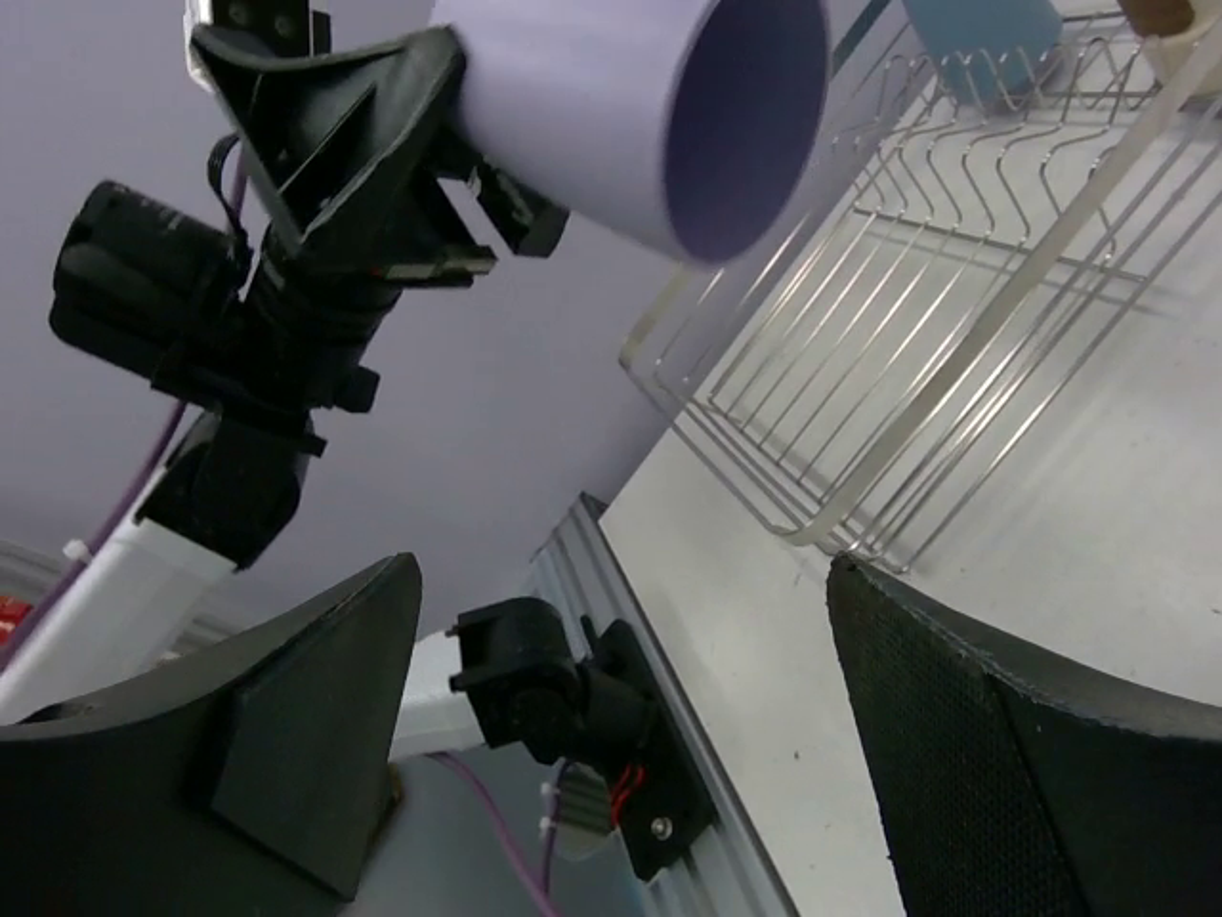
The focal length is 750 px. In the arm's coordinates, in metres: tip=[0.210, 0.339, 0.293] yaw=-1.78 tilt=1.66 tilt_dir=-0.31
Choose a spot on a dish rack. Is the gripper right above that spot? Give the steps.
Dish rack: pixel (902, 342)
Going straight down, the gripper lands at: (1184, 885)
Offset right in the image ≈ -0.003 m
Offset up in the image ≈ 0.347 m
Image right, in the arm's axes = (cos(yaw), sin(yaw)) = (cos(-1.78), sin(-1.78)) = (-0.208, -0.978)
Image up, in the arm's axes = (-sin(yaw), cos(yaw)) = (0.978, -0.208)
Move = offset right × image right + offset up × image up = -0.003 × (-0.208, -0.978) + 0.347 × (0.978, -0.208) = (0.340, -0.069) m
Goal = tip + move = (0.210, 0.339) + (0.340, -0.069) = (0.550, 0.270) m
Distance to move = √(0.340² + (-0.069)²) = 0.347 m
Lined up (within 0.02 m)? 0.347 ≥ 0.02, so no
